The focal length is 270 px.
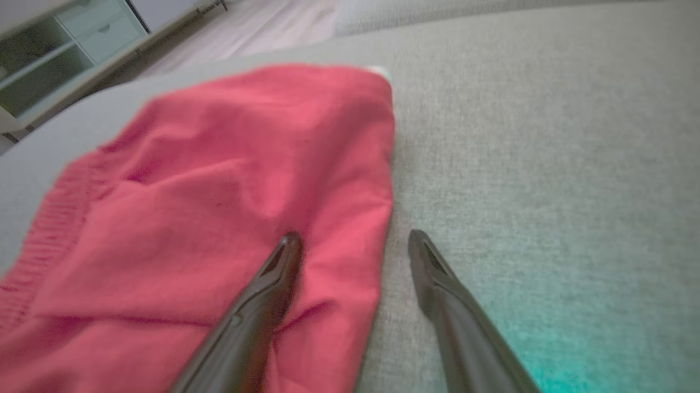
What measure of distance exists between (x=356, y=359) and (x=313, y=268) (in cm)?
3.1

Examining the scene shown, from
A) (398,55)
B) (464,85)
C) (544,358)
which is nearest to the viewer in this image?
(544,358)

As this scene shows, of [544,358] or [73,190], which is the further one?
[73,190]

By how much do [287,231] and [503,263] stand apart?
0.075m

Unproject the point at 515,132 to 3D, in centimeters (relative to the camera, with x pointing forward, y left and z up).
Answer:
(11.8, -7.3, 3.8)

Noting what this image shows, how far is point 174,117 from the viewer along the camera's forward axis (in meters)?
0.102

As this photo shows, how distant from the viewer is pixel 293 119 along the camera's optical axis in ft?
0.315

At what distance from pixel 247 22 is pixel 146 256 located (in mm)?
2472

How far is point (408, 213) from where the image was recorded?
10.6 centimetres

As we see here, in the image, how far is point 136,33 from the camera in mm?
1703

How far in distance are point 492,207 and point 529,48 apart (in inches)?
5.19

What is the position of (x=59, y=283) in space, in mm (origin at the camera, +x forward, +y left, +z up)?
(76, 87, -20)

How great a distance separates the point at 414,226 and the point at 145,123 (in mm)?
112

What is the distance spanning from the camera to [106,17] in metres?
1.526

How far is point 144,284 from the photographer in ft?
0.263

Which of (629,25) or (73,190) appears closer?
(73,190)

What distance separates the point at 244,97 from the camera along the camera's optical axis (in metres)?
0.102

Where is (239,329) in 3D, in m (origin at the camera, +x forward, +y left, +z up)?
(0.067, 0.028, -0.028)

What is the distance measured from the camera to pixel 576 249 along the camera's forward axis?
84mm

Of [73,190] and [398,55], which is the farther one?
[398,55]

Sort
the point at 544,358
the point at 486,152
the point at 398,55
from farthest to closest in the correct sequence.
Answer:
the point at 398,55 → the point at 486,152 → the point at 544,358

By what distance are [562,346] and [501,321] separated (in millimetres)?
16

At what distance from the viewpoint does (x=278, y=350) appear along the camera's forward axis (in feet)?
0.266
